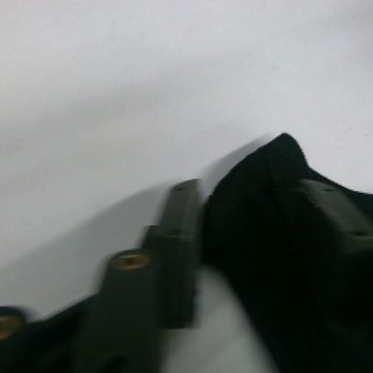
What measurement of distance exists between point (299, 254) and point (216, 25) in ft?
0.38

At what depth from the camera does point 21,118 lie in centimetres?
11.8

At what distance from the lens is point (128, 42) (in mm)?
142

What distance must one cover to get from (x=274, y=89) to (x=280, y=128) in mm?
21

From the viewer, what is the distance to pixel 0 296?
0.10 m

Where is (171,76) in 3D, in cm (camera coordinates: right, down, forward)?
(-0.6, -4.5, 13.9)

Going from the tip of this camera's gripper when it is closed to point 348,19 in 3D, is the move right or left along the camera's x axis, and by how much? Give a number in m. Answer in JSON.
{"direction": "right", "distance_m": 0.071}

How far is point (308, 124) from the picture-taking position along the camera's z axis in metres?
0.14

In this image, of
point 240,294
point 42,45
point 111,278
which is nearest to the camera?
point 111,278

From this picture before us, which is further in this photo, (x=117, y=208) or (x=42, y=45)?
(x=42, y=45)

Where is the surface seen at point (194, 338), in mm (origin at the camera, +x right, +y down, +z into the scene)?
(3, 45, 100)

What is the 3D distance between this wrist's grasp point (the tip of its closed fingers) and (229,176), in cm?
1.3

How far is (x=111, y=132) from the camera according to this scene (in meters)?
0.12

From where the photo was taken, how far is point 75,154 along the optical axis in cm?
11.7

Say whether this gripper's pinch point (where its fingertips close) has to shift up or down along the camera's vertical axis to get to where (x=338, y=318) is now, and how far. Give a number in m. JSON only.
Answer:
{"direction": "down", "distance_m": 0.022}

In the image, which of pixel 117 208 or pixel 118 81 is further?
pixel 118 81

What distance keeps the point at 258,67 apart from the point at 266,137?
3.7 centimetres

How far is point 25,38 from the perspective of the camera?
132mm

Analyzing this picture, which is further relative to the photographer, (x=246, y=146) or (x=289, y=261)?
(x=246, y=146)

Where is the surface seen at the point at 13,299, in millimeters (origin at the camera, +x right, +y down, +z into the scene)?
(-47, 31, 96)

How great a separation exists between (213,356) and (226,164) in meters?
0.07

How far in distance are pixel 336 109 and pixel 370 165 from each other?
3.1 centimetres

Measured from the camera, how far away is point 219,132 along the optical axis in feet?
0.43

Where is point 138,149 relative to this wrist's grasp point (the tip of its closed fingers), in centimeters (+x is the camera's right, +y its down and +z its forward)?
(-3.8, -2.0, 1.0)

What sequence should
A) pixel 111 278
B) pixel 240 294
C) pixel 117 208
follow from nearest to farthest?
pixel 111 278
pixel 240 294
pixel 117 208

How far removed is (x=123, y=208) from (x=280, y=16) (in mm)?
131

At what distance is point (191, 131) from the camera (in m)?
0.13
